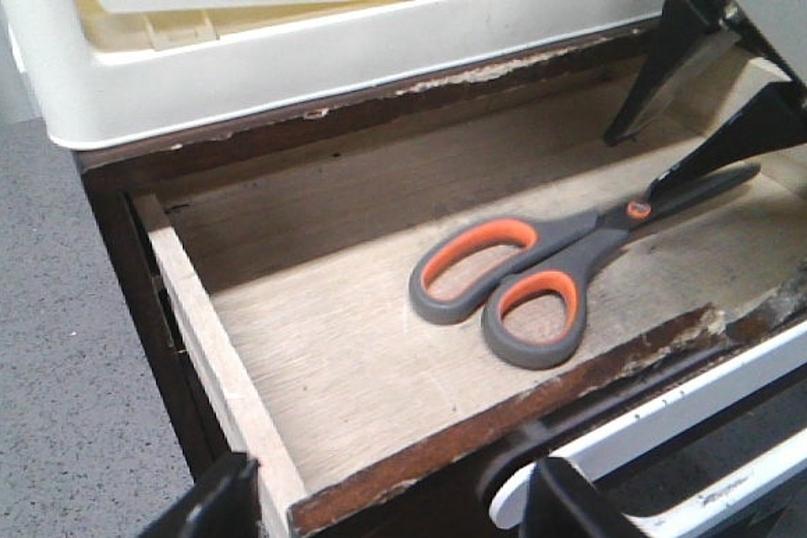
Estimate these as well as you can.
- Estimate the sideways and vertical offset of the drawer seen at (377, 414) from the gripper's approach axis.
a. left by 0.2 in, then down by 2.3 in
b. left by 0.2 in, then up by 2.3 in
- a.
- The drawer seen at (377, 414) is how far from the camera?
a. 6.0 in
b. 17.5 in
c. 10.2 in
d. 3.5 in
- c.
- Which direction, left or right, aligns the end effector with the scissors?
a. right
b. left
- a.
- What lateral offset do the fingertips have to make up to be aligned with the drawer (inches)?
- left by 0.2 in
